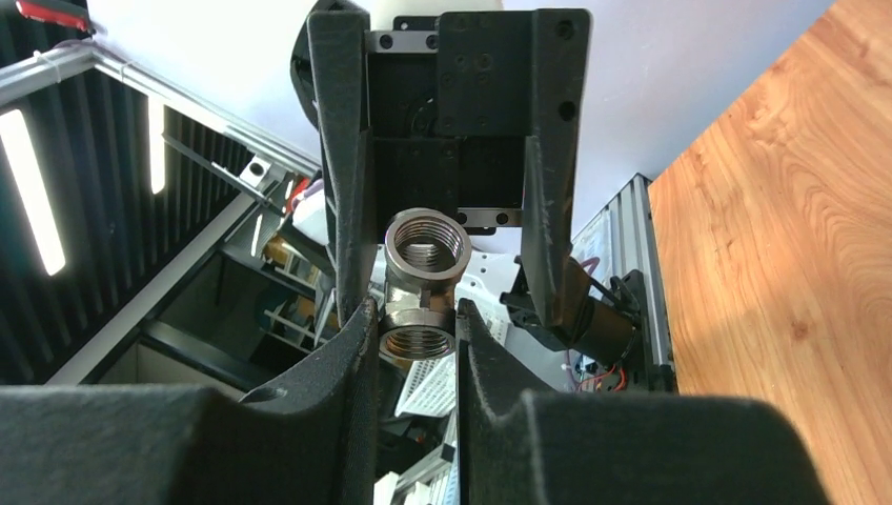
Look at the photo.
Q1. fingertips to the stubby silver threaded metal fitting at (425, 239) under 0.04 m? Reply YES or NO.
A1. YES.

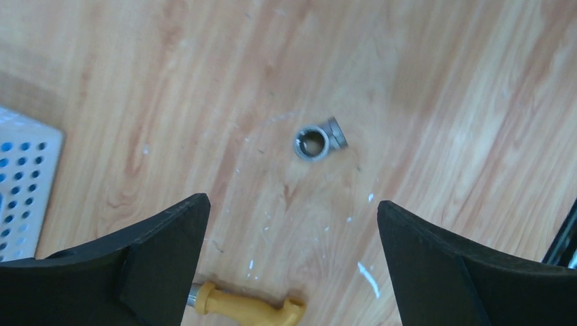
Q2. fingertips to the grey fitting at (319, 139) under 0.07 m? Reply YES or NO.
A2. NO.

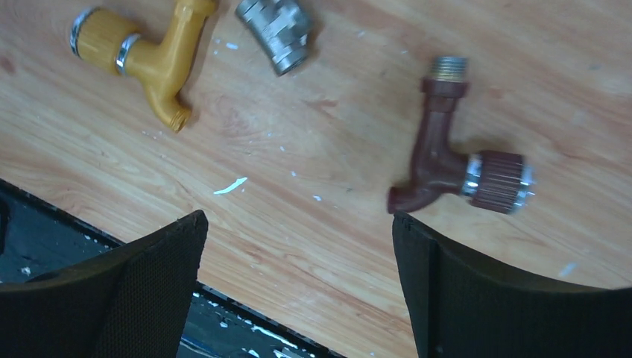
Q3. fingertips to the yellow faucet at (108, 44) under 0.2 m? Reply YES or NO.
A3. YES.

